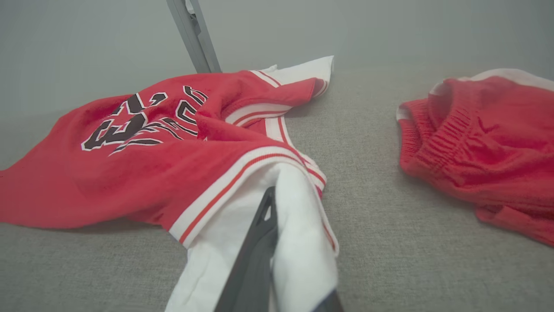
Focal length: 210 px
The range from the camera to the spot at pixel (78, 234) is 16.3 cm.
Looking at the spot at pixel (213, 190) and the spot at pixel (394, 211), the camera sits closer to the spot at pixel (213, 190).
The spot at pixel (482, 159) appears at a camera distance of 12.7 cm.
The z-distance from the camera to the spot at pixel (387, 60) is 54.8 cm.
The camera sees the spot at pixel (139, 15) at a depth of 51.5 cm.
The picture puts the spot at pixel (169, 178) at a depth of 12.7 cm.
